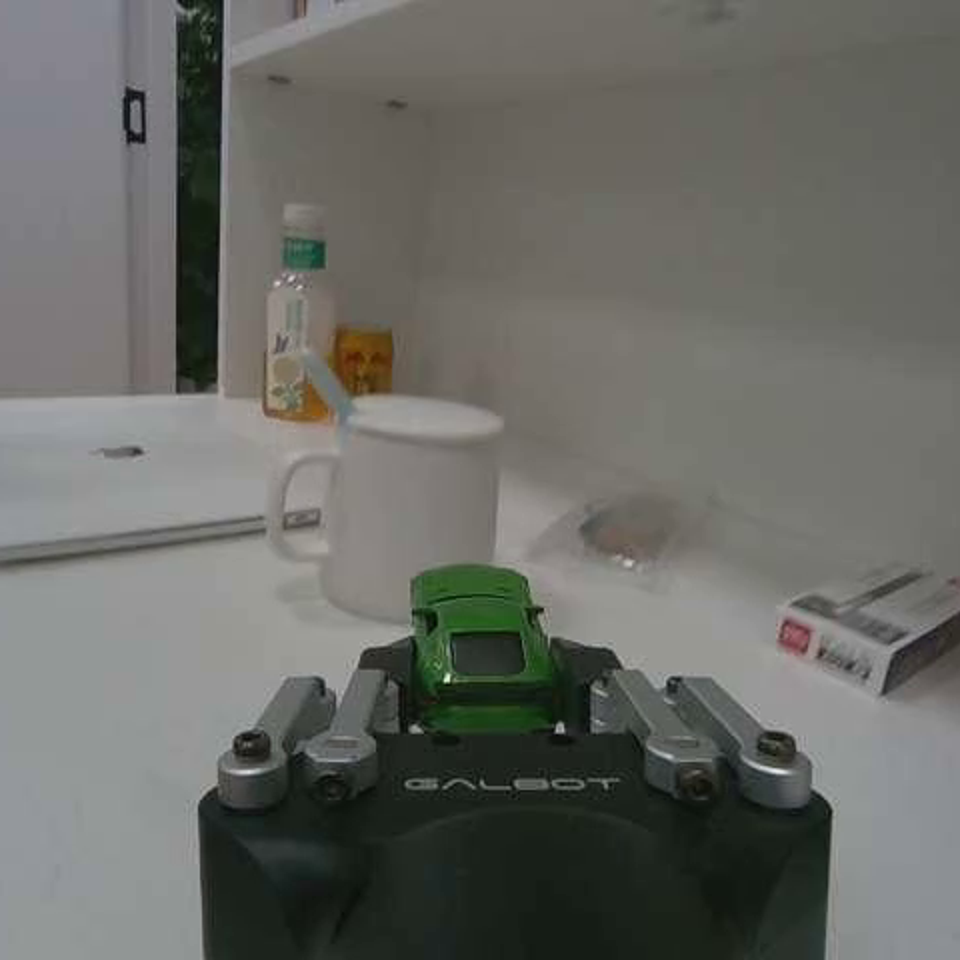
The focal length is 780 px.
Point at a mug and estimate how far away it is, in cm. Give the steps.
Pixel: (403, 501)
Edge pixels: (279, 469), (494, 532)
Apparent size = √((494 − 279)² + (532 − 469)²) = 224 px
Real size ≈ 11.0 cm
Depth = focal length × real size / apparent size = 780 × 11.0 / 224 = 38.3 cm
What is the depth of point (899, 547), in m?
0.513
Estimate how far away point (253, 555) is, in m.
0.441
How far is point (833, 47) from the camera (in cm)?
50.5
